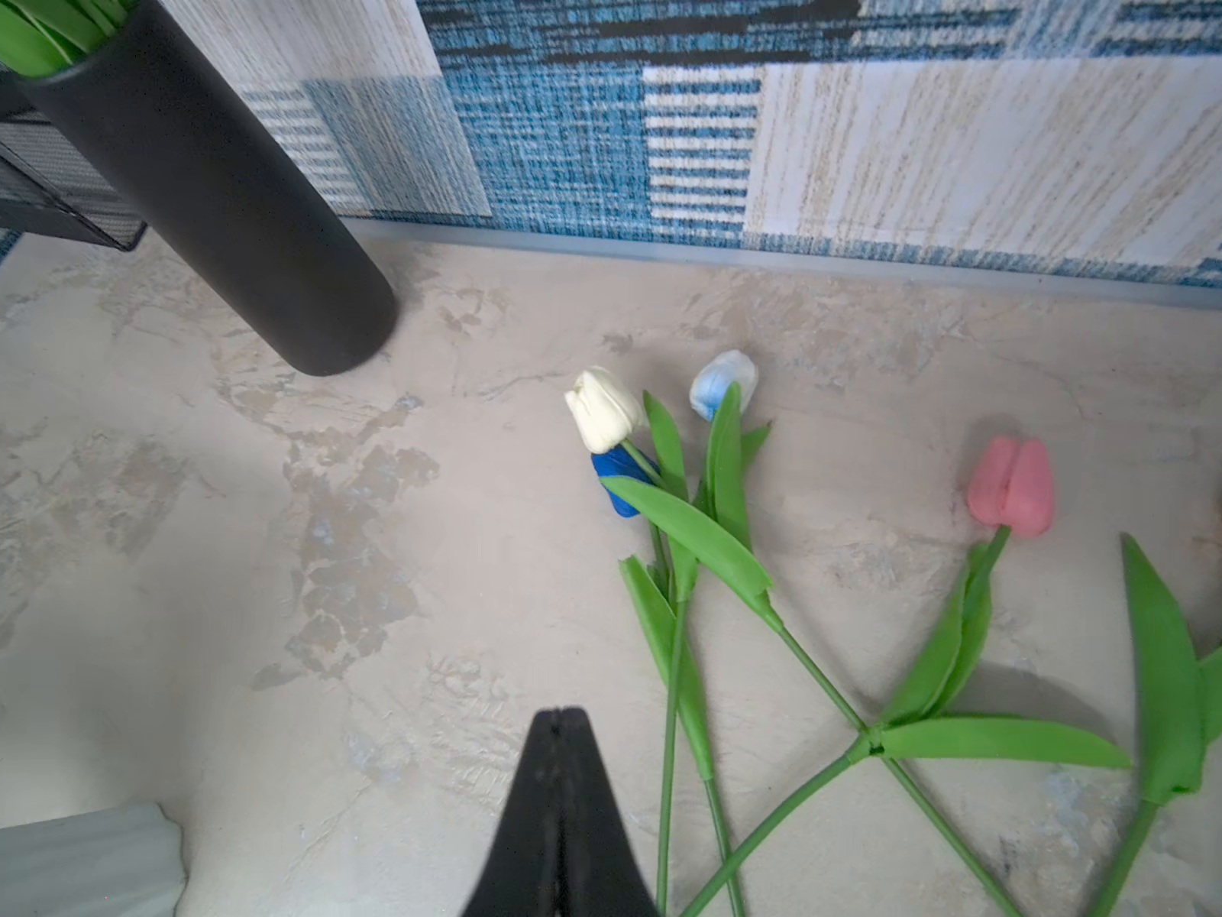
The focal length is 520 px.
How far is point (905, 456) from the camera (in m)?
0.292
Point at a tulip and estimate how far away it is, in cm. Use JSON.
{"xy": [733, 367], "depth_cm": 30.7}
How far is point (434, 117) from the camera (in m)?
0.388
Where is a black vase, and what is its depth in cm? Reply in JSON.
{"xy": [143, 106], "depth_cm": 24.1}
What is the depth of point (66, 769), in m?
0.335
